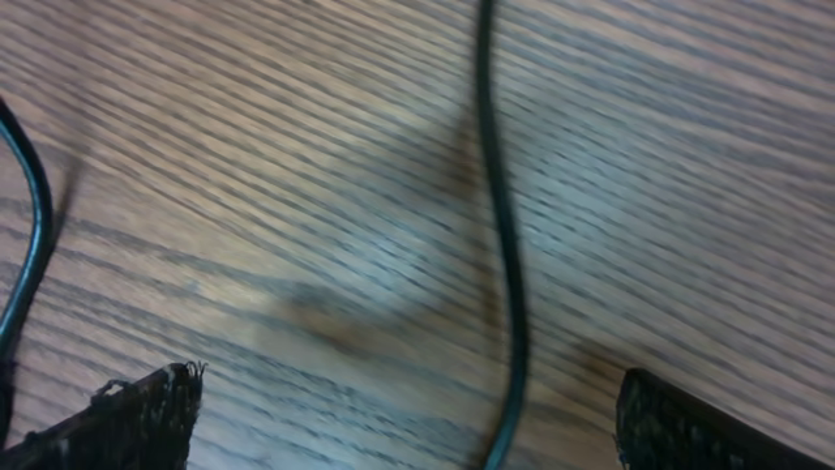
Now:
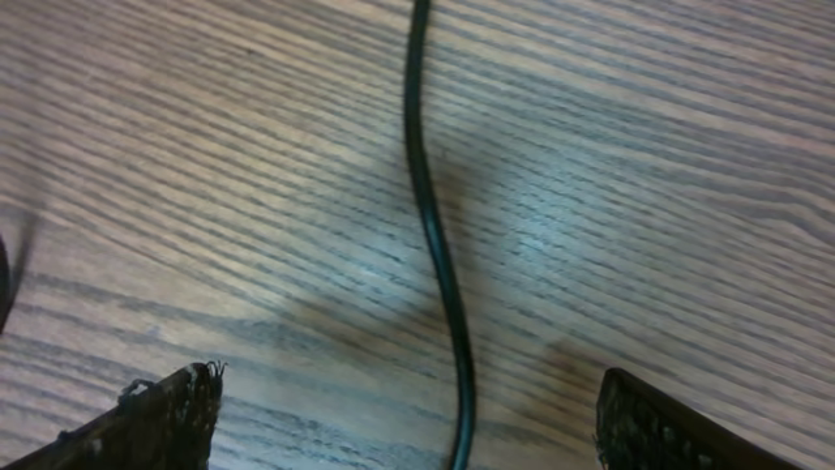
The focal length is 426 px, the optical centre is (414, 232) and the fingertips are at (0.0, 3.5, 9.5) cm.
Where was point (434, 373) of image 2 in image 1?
[478, 348]
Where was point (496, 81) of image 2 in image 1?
[566, 46]
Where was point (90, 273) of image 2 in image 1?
[132, 222]
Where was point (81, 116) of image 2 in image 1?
[129, 61]
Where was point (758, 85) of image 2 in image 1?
out of view
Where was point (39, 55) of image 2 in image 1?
out of view
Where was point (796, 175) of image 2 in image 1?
out of view
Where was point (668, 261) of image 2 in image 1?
[737, 249]
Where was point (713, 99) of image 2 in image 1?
[804, 76]
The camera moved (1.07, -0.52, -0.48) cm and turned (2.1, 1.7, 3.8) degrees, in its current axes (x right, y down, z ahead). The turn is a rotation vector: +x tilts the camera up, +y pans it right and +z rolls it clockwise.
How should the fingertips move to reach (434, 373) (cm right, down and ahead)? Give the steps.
Match in image 1: (478, 348)
Lens distortion: small
Corrected for the turn = (478, 348) rotated by (-2.1, -1.7, -3.8) degrees = (474, 360)
Disparity in x = 474 − 434 = 40 px
Pixels from centre = 474 − 414 = 60 px
Depth = (focal length × move right − pixels from centre × move ahead) / disparity = (426 × 1.07 − 60 × (-0.48)) / 40 = (455.82 − (-28.8)) / 40 = 484.62 / 40 = 12.1 cm
Right of the camera = (x − centre x) × depth / focal length = (434 − 414) × 12.1 / 426 = 0.6 cm
Down from the camera = (y − centre y) × depth / focal length = (373 − 232) × 12.1 / 426 = 4.0 cm
Offset = (right, down, depth) − fingertips = (0.6, 4.0, 12.1) − (0.0, 3.5, 9.5) = (0.6, 0.5, 2.6) cm
Would closing now pinch that exact spot? no
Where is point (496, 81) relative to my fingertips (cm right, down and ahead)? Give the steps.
Match in image 1: (566, 46)
Lens distortion: small
Corrected for the turn = (566, 46) rotated by (-2.1, -1.7, -3.8) degrees = (538, 57)
Disparity in x = 538 − 496 = 42 px
Pixels from centre = 538 − 414 = 124 px
Depth = (focal length × move right − pixels from centre × move ahead) / disparity = (426 × 1.07 − 124 × (-0.48)) / 42 = (455.82 − (-59.52)) / 42 = 515.34 / 42 = 12.3 cm
Right of the camera = (x − centre x) × depth / focal length = (496 − 414) × 12.3 / 426 = 2.4 cm
Down from the camera = (y − centre y) × depth / focal length = (81 − 232) × 12.3 / 426 = -4.4 cm
Offset = (right, down, depth) − fingertips = (2.4, -4.4, 12.3) − (0.0, 3.5, 9.5) = (2.4, -7.9, 2.8) cm
Would closing now pinch that exact spot? no
